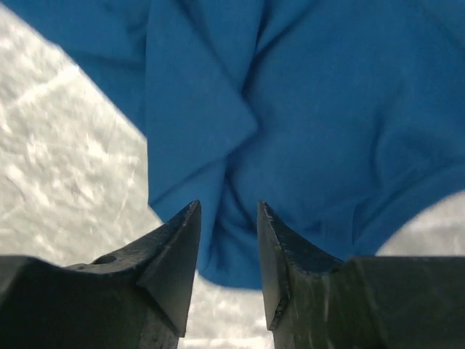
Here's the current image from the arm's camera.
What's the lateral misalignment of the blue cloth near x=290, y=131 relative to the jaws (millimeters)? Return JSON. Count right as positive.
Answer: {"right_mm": 42}
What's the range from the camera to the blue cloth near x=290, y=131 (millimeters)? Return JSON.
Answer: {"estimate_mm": 205}
